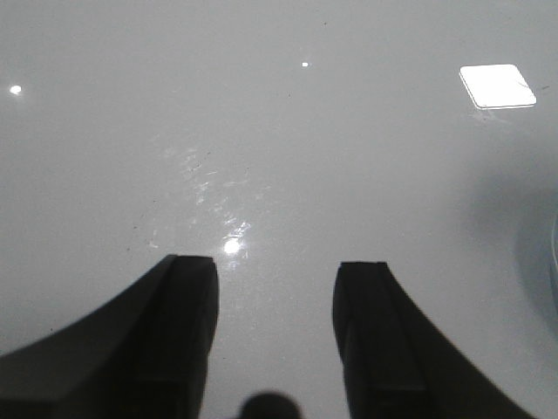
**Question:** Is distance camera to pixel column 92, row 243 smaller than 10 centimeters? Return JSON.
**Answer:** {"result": false}

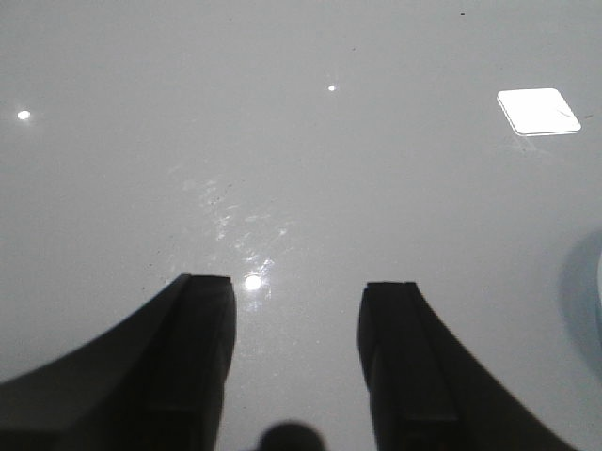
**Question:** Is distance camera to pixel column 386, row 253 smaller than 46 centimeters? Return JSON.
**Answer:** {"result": true}

